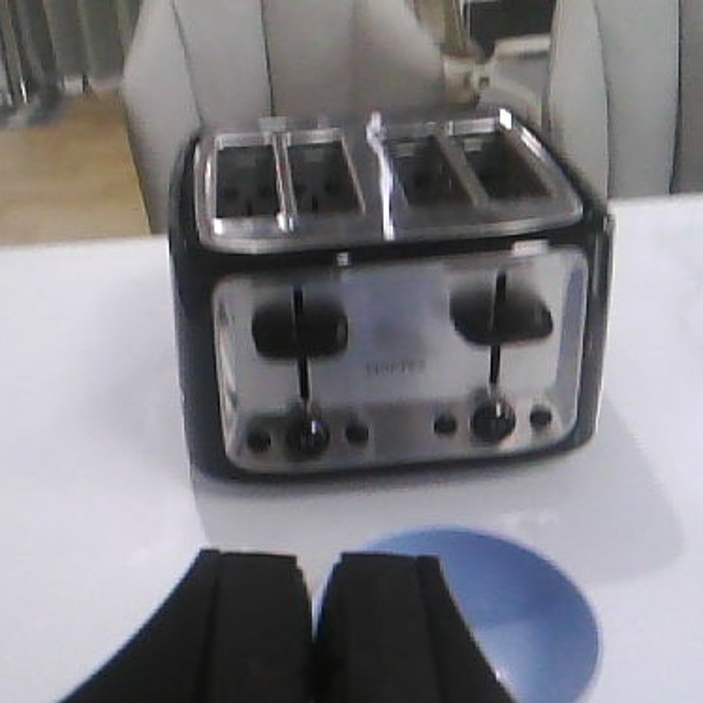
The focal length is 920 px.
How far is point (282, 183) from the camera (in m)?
0.585
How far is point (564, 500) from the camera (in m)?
0.574
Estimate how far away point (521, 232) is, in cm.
50.2
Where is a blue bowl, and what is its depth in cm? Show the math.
Position in the image: (532, 621)
Opposite edges: (432, 529), (587, 687)
Size in pixels = √((587 - 432)² + (687 - 529)²) = 221 px
Actual size ≈ 11.1 cm
Distance from the camera = focal length × actual size / size in pixels = 920 × 11.1 / 221 = 46.2 cm
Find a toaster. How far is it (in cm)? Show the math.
Position in the image: (390, 273)
Opposite edges: (176, 305), (607, 273)
Size in pixels = √((607 - 176)² + (305 - 273)²) = 432 px
Actual size ≈ 24.3 cm
Distance from the camera = focal length × actual size / size in pixels = 920 × 24.3 / 432 = 51.8 cm
